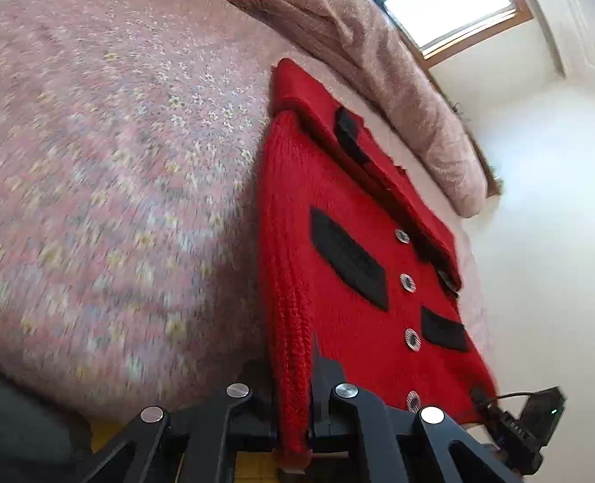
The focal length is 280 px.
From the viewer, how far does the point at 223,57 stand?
0.814ft

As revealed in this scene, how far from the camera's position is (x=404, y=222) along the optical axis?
0.347 meters

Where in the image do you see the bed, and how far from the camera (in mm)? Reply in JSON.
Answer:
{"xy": [81, 198], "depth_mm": 101}

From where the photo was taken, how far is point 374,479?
4.1cm

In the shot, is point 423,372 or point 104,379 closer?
point 104,379

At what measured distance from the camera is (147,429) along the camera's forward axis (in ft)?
0.174

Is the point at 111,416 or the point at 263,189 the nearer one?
the point at 111,416

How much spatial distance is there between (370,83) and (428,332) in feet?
1.706

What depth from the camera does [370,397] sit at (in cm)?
7.0

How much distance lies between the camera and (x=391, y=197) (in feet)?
1.074

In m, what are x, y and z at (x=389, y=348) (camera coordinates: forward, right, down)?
(0.210, 0.078, 0.088)

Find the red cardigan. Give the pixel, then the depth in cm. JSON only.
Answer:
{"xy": [351, 288], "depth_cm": 20.9}

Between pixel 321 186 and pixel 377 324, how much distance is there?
0.129 m

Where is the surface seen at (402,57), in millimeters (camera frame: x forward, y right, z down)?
(490, 235, -418)

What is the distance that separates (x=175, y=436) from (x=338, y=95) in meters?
0.535

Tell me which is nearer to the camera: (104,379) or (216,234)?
(104,379)

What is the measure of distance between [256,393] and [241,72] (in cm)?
30.1

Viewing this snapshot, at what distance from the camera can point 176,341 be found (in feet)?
0.373

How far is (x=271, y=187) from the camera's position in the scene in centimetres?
16.1
